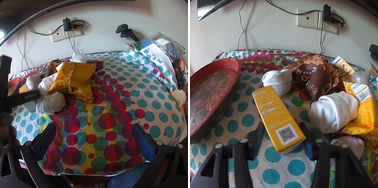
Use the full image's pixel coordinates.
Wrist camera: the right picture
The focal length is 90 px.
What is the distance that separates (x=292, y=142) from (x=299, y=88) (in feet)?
0.444

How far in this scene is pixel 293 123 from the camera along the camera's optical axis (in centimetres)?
8.4

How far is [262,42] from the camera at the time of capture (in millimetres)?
369

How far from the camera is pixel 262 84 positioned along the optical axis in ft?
0.666

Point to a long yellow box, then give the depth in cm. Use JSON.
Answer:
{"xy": [274, 109], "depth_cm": 9.5}

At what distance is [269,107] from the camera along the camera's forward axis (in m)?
0.098

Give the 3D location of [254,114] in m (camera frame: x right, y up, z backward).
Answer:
(-0.052, -0.036, -0.147)

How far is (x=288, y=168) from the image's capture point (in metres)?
0.088

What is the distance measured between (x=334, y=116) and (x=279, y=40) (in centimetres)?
38.2

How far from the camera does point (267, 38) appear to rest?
351 millimetres

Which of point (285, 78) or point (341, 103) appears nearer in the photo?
point (341, 103)

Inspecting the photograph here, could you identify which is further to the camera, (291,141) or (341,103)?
(341,103)

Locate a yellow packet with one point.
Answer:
[366,115]

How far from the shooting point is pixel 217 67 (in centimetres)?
27.4

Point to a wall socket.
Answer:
(311, 18)

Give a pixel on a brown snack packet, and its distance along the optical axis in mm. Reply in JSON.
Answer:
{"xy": [311, 80], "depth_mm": 153}

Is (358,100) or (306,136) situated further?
(358,100)

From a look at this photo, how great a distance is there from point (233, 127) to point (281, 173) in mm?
107

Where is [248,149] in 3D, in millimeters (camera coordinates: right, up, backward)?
(-32, -50, -63)

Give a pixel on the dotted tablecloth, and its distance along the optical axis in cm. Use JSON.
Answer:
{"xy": [271, 157], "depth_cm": 9.9}

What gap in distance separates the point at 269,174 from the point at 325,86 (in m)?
0.170

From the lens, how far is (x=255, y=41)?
36.9cm
